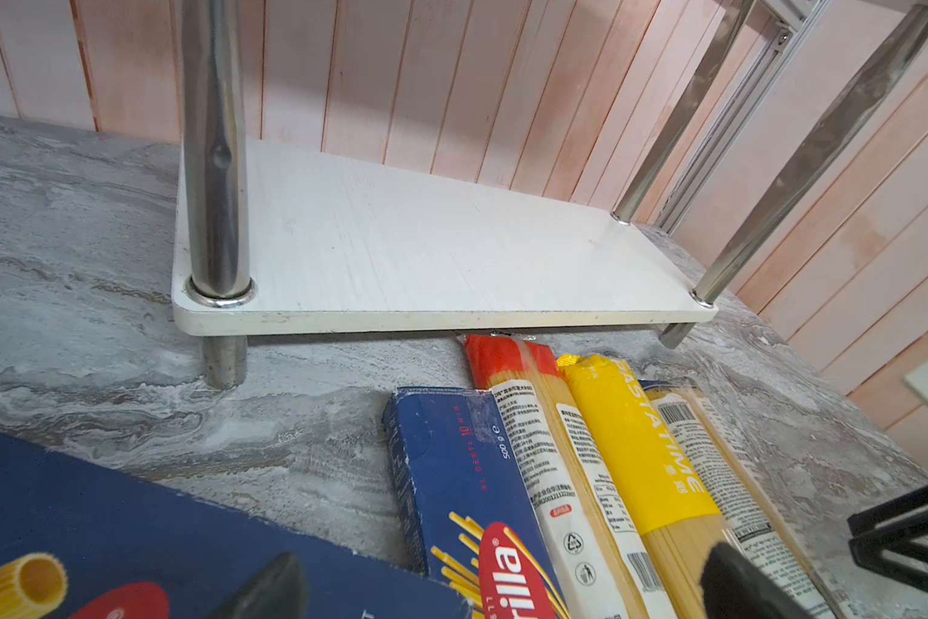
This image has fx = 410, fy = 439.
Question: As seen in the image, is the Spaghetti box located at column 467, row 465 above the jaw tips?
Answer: Yes.

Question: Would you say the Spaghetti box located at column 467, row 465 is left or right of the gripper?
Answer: Left.

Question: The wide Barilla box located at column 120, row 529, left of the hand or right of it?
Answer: Left.

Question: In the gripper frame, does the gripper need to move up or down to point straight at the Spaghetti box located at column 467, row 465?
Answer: Down.

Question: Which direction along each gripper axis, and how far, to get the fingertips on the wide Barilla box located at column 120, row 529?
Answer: Left 12.0 cm, down 2.1 cm, forward 3.0 cm.

